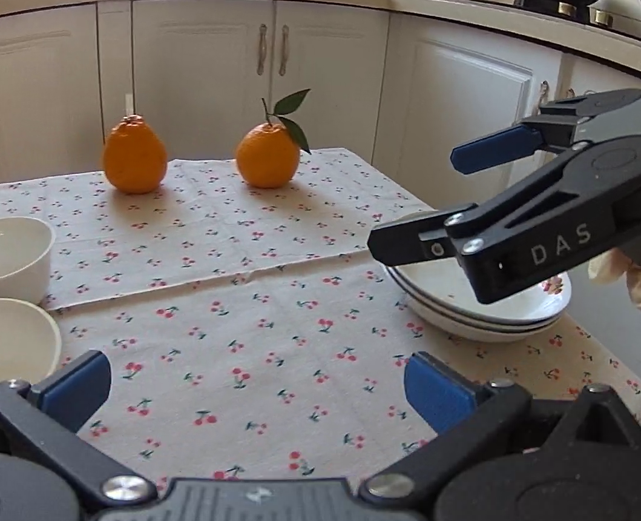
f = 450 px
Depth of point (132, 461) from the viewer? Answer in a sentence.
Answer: In this image, the depth of point (132, 461) is roughly 229 mm.
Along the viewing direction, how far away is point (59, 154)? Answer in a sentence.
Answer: The depth of point (59, 154) is 1019 mm.
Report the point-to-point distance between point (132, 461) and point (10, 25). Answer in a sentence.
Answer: A straight line from point (132, 461) to point (10, 25) would be 1076 mm long.
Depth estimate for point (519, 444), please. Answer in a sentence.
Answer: The camera sees point (519, 444) at a depth of 85 mm.
